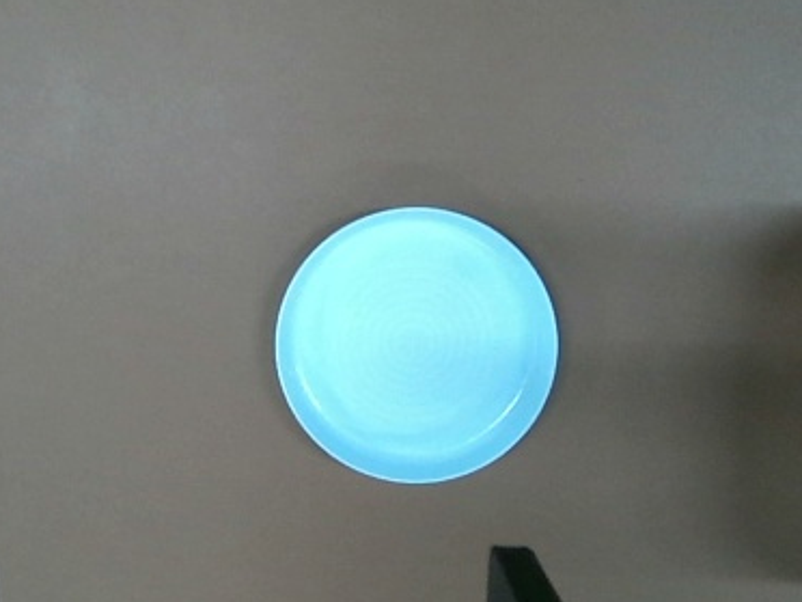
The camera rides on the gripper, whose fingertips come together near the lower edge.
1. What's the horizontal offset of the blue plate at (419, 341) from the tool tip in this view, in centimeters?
The lateral offset of the blue plate at (419, 341) from the gripper fingertips is 9.5 cm to the right.
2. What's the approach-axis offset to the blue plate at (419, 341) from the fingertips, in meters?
Along the gripper's pointing direction, the blue plate at (419, 341) lies ahead of the fingertips by 0.404 m.
